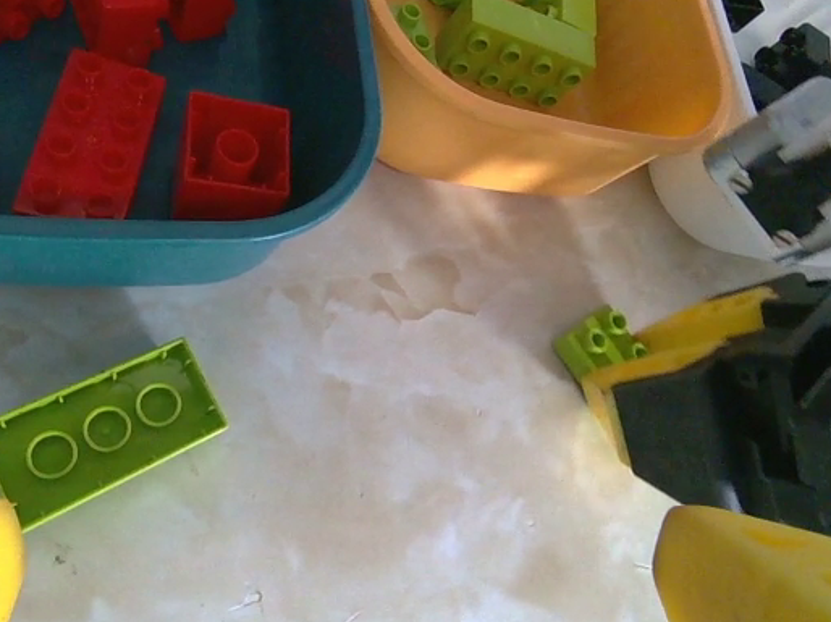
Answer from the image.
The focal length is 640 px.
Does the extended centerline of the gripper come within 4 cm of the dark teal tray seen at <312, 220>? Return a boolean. true
